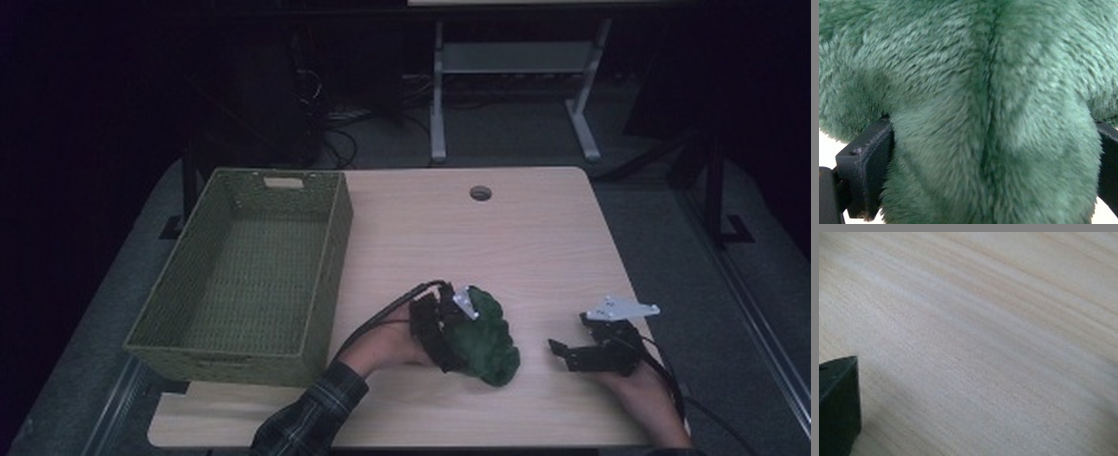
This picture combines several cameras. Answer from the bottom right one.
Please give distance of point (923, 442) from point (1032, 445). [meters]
roughly 0.032 m
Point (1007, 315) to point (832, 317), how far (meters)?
roughly 0.062 m
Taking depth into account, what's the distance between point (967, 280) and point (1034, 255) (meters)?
roughly 0.030 m
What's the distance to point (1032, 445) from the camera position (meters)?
roughly 0.102 m
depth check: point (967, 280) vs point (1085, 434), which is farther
point (967, 280)
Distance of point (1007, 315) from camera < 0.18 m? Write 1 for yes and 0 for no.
1
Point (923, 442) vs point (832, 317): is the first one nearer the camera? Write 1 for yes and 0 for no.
1
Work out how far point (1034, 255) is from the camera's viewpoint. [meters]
roughly 0.140 m
